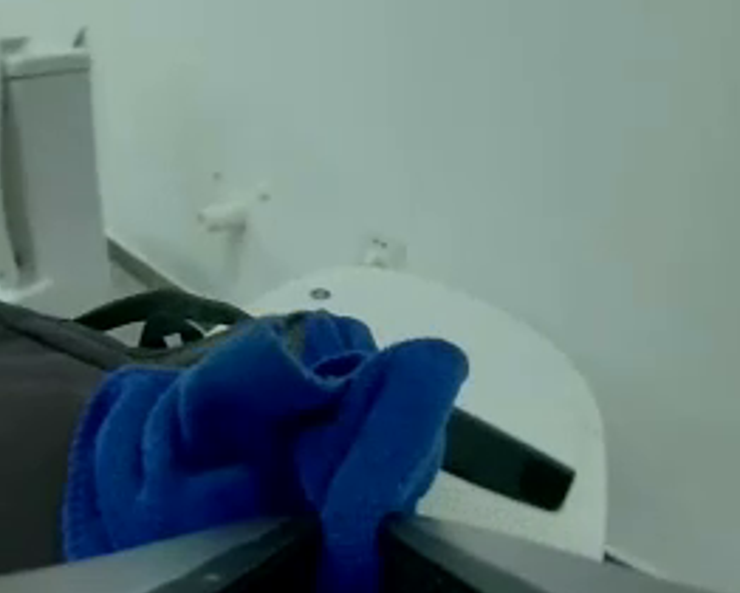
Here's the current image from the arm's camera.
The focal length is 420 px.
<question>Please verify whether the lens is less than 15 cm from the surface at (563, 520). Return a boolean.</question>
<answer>False</answer>
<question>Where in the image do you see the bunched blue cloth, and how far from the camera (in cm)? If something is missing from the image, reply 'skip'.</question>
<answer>(255, 419), 10.2 cm</answer>
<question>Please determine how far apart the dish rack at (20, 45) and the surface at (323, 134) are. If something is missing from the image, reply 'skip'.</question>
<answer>skip</answer>
